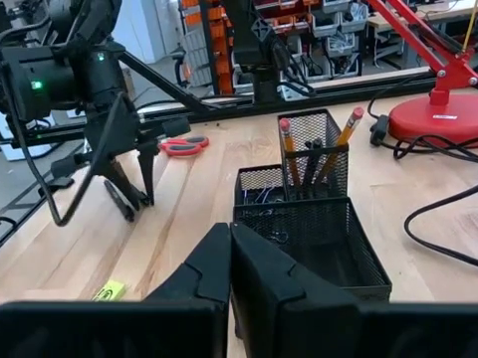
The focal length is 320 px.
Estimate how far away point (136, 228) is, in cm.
40.5
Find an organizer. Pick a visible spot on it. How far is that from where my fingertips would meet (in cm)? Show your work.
Where the fingertips would meet: pixel (226, 235), depth ~ 10.9 cm
Organizer: pixel (315, 125), depth ~ 33.4 cm
Forward = object depth - fingertip depth = 33.4 - 10.9 = 22.5 cm
Right of the fingertips ~ 11.4 cm
Down from the fingertips ~ -7.5 cm
Total distance = sqrt(forward**2 + right**2 + down**2) = sqrt(22.5**2 + 11.4**2 + (-7.5)**2) = 26.3 cm
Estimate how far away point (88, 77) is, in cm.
36.5
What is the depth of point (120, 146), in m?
0.361
